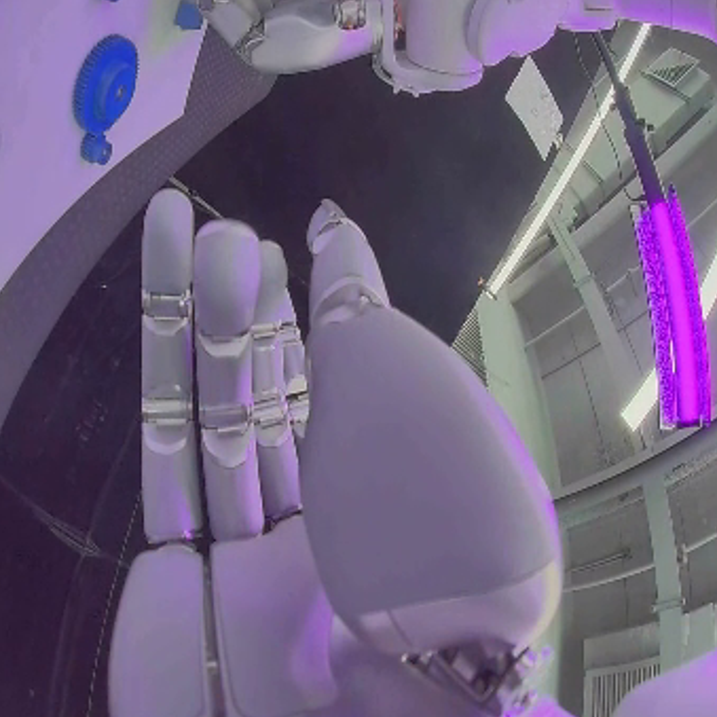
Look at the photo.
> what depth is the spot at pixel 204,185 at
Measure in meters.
0.831m
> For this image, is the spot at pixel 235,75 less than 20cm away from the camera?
nope
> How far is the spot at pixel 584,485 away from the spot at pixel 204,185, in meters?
2.380m
